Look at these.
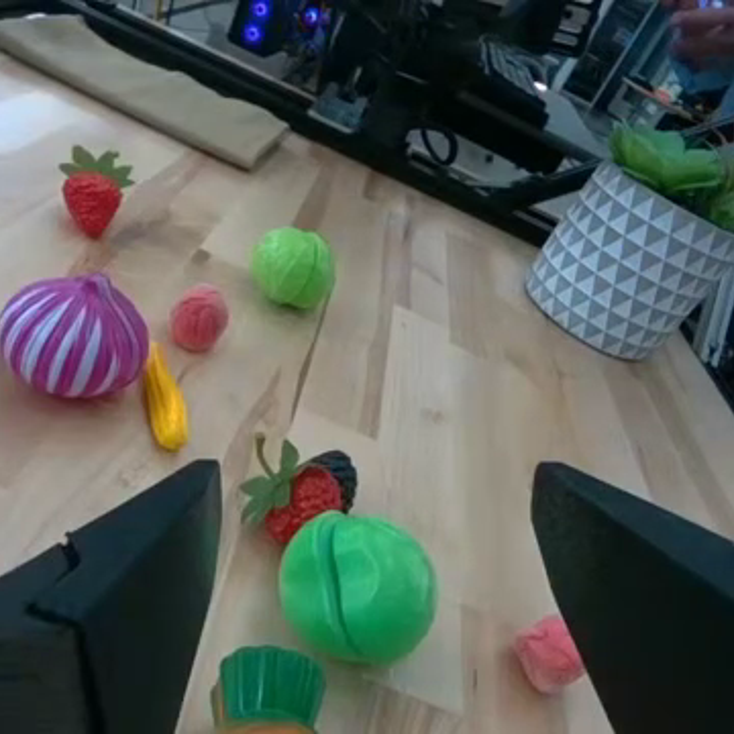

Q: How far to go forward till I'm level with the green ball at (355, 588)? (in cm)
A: 7.2 cm
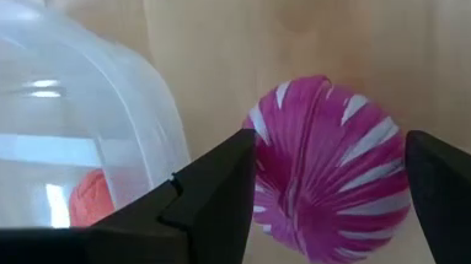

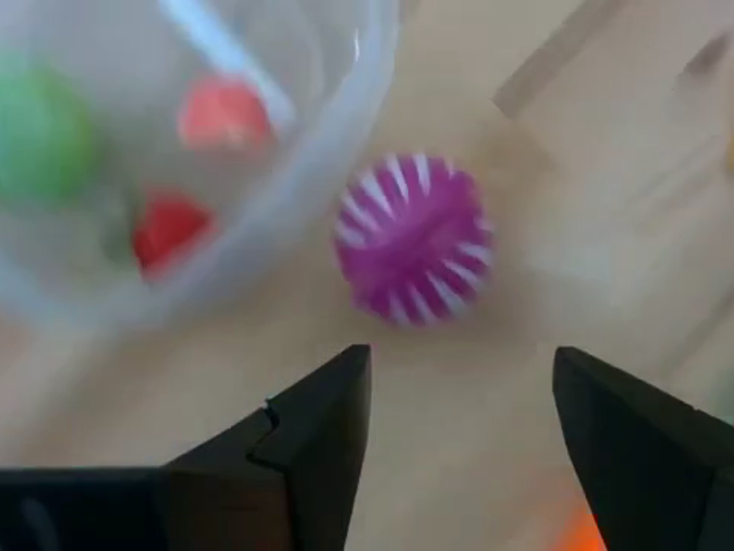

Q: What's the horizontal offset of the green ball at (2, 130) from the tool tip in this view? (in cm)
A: Left by 14.4 cm
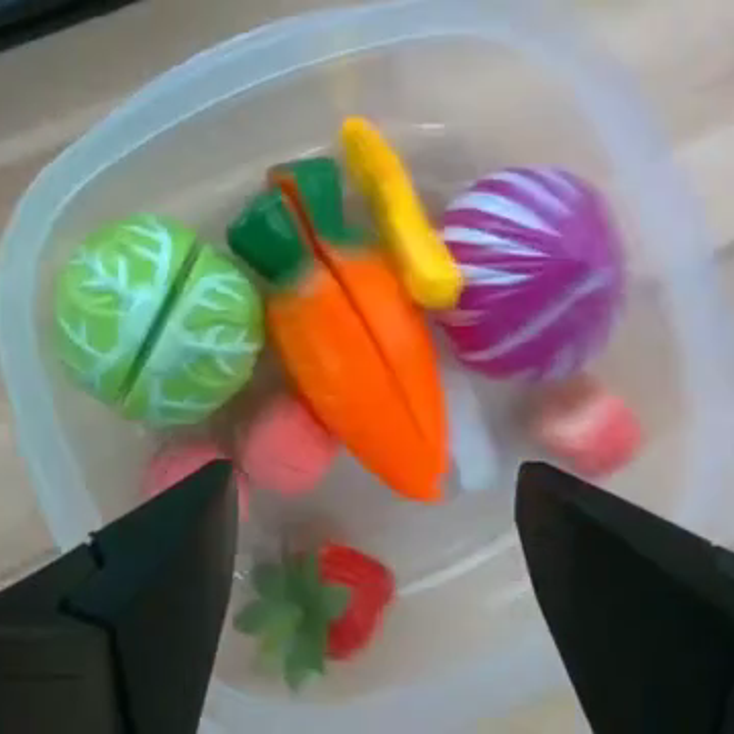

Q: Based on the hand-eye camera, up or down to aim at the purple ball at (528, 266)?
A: Up
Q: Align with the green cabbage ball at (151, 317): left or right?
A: Left
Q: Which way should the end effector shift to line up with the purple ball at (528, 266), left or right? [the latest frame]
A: Right
